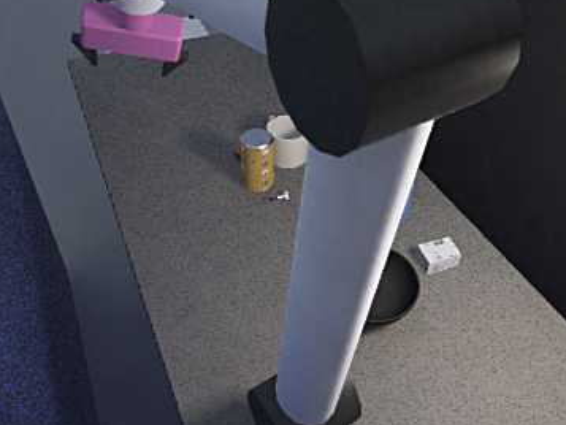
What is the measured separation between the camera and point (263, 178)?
3.668 feet

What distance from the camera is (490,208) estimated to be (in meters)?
1.333

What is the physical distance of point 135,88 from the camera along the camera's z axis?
142.0 centimetres

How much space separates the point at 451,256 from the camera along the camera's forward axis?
98.0cm

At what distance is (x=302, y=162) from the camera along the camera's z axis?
1205 millimetres

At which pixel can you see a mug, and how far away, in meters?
(287,149), 1.163 meters

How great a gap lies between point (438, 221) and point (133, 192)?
2.039ft

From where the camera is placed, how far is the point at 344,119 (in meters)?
0.269

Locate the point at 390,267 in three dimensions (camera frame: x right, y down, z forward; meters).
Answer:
(0.193, 0.096, 0.974)

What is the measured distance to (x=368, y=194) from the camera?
1.120 feet

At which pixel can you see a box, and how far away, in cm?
(438, 256), 98.0 cm

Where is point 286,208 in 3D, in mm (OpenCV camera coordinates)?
(8, -10, 1114)

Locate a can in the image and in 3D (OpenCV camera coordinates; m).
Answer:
[257, 159], at (-0.049, -0.106, 1.078)

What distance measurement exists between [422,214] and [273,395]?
56.4 cm

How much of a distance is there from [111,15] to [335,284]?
0.540 meters

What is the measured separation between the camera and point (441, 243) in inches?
39.41

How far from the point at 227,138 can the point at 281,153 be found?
167mm
